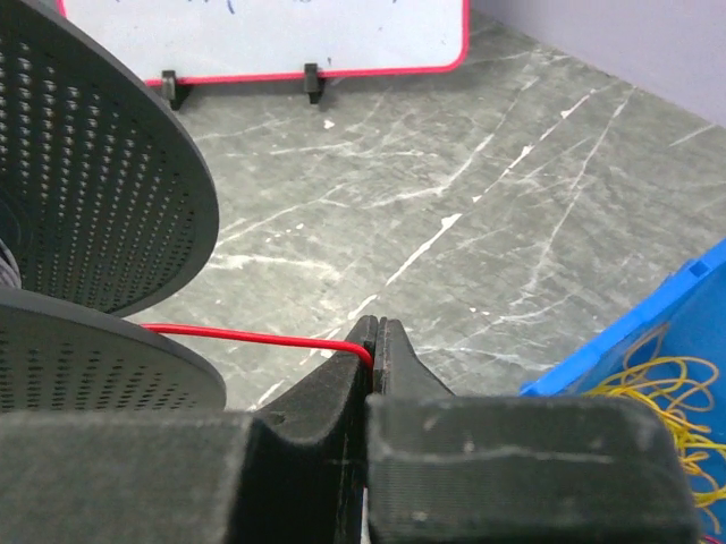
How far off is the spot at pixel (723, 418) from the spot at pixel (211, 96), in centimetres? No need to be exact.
It comes to 57 centimetres.

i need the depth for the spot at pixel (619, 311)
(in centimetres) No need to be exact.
It's 38 centimetres away.

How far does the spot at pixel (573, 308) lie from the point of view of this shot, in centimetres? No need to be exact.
39 centimetres.

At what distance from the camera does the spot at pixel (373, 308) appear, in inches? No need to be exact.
16 inches from the camera.

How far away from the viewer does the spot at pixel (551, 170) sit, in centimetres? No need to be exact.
The spot at pixel (551, 170) sits about 47 centimetres away.

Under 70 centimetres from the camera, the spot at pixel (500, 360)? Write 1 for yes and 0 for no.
1

